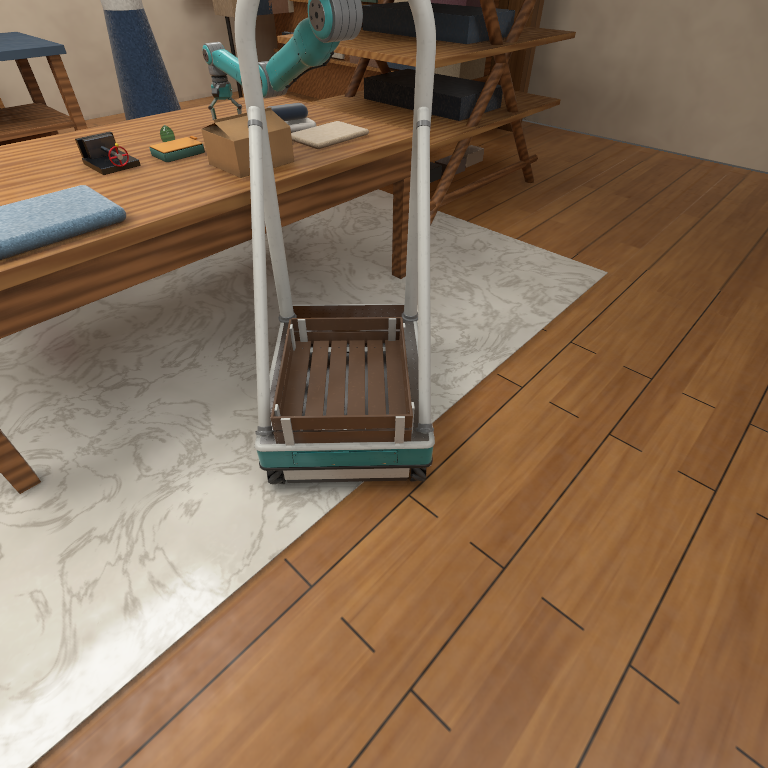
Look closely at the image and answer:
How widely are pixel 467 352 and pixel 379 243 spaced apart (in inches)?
46.31

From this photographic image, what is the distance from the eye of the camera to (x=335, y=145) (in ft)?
6.88

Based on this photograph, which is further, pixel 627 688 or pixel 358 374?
pixel 358 374

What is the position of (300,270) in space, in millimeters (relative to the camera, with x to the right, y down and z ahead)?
(-487, -662, 2777)

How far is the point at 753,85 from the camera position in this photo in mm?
3855

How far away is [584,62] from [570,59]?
0.486 feet

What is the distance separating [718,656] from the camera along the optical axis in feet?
4.23

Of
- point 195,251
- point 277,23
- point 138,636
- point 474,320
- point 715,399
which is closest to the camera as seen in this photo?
point 138,636

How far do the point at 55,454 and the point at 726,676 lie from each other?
2.25 metres

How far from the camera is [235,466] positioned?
1.74 metres

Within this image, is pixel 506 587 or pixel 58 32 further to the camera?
pixel 58 32

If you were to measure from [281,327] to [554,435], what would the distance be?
46.40 inches

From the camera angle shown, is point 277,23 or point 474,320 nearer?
point 474,320

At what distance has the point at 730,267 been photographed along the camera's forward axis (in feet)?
9.36

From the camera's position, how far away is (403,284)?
266.9cm

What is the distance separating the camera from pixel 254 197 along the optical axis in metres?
1.47

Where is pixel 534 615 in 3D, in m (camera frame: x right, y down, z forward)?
(0.432, 0.665, 1.367)

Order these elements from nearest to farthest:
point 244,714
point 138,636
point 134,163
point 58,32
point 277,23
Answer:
point 244,714, point 138,636, point 134,163, point 58,32, point 277,23

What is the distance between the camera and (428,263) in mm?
1501

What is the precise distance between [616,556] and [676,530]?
248 millimetres

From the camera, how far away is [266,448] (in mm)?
1497

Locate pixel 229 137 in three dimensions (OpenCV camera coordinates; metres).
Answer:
(-0.562, -0.897, 1.732)

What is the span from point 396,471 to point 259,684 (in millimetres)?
710
